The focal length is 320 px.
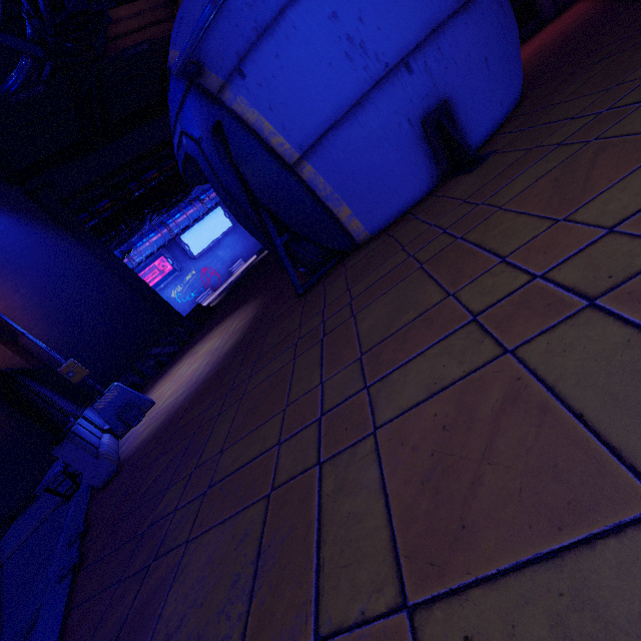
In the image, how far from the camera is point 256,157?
505 centimetres

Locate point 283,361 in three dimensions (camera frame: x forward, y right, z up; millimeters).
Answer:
(4012, -458, -508)

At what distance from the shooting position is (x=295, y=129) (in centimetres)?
465

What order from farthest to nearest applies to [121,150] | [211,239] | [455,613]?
[211,239], [121,150], [455,613]

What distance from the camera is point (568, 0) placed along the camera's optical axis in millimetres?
10969

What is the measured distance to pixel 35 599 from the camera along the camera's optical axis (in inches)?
155

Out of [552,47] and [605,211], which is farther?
[552,47]

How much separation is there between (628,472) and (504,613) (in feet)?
1.95

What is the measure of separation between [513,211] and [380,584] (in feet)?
9.67

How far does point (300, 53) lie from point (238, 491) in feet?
17.3

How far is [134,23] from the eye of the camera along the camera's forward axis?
58.7 feet

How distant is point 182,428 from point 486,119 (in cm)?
674

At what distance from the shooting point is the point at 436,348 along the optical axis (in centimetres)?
216

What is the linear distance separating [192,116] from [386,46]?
3253mm

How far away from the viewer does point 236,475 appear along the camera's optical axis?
2705 millimetres

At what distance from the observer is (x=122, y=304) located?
15.7 m

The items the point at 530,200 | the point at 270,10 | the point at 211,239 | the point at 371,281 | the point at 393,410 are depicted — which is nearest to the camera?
the point at 393,410

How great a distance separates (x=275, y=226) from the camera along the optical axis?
5852 millimetres

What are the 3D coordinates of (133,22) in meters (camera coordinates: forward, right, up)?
(17.88, -10.42, 16.62)

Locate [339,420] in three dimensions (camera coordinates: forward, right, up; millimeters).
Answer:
(2301, 133, -715)

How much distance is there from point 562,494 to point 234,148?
5.69 metres

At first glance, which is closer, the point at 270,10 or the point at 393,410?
the point at 393,410

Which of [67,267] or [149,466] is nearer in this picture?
[149,466]
